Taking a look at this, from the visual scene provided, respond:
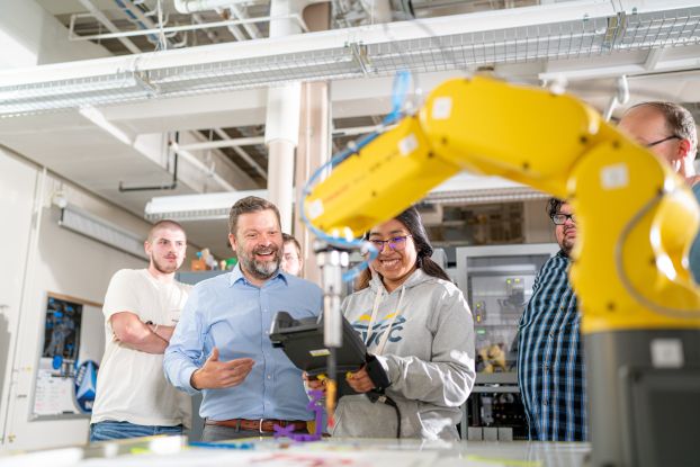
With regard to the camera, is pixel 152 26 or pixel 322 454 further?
pixel 152 26

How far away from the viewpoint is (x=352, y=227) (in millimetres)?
1209

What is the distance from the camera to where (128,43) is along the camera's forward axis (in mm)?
4734

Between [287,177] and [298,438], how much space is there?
9.43 feet

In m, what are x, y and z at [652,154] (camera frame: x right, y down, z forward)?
(0.43, -0.11, 0.88)

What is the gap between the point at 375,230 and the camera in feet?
6.61

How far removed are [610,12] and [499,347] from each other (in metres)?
2.59

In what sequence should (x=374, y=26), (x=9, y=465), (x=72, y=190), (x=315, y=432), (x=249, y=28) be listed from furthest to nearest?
(x=72, y=190)
(x=249, y=28)
(x=374, y=26)
(x=315, y=432)
(x=9, y=465)

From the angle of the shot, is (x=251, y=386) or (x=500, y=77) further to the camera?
(x=251, y=386)

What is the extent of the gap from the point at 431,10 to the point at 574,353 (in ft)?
11.3

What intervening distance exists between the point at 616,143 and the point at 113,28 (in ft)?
14.8

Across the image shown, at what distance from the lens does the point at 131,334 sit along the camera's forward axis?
9.48ft

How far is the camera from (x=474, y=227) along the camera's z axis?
357 inches

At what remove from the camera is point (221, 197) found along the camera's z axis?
5273 mm

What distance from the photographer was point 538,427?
1.93 meters

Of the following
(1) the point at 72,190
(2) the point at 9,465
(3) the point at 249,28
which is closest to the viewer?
(2) the point at 9,465

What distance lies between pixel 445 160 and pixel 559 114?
0.74 ft

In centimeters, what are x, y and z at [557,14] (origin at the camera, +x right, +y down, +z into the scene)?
(91, -96, 271)

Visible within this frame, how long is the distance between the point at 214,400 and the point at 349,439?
740mm

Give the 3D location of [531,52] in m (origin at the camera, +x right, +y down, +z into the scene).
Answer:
(0.88, -0.88, 2.99)

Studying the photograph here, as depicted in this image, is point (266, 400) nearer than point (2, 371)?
Yes

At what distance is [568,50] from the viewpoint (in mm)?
2965

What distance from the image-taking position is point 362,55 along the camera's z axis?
3.03 meters
